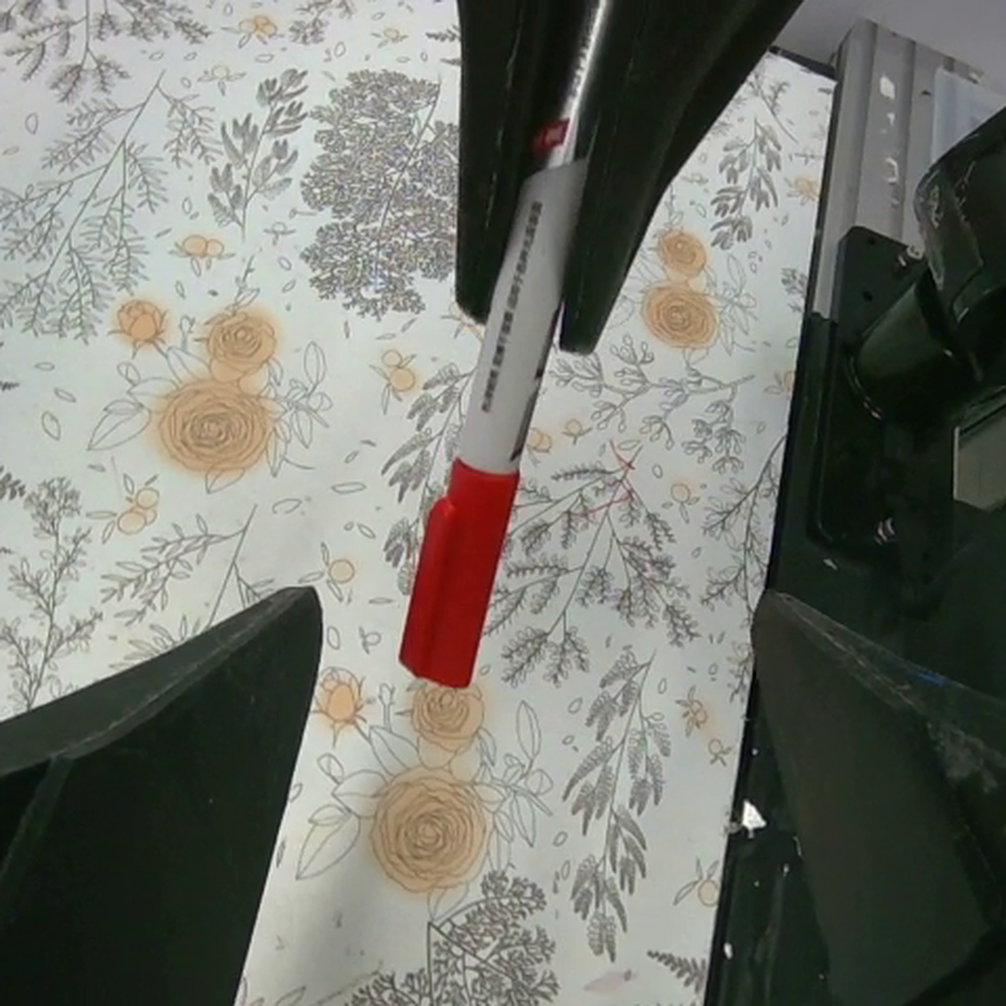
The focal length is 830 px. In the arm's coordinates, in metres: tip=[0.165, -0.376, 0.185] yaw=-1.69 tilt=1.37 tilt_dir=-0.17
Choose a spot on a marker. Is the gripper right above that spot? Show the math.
Marker: pixel (470, 518)
Going straight down, the gripper lands at: (424, 767)
Offset right in the image ≈ -0.016 m (measured in the arm's xy plane; from this camera angle, the point appears right of the landing spot)
Offset up in the image ≈ 0.005 m
Image right, in the arm's axes = (cos(yaw), sin(yaw)) = (cos(-1.69), sin(-1.69)) = (-0.119, -0.993)
Image up, in the arm's axes = (-sin(yaw), cos(yaw)) = (0.993, -0.119)
Move = offset right × image right + offset up × image up = -0.016 × (-0.119, -0.993) + 0.005 × (0.993, -0.119) = (0.007, 0.015) m
Goal = tip + move = (0.165, -0.376) + (0.007, 0.015) = (0.172, -0.361) m
Length of the move = √(0.007² + 0.015²) = 0.017 m
Lined up (within 0.02 m)? 0.017 < 0.02, so yes
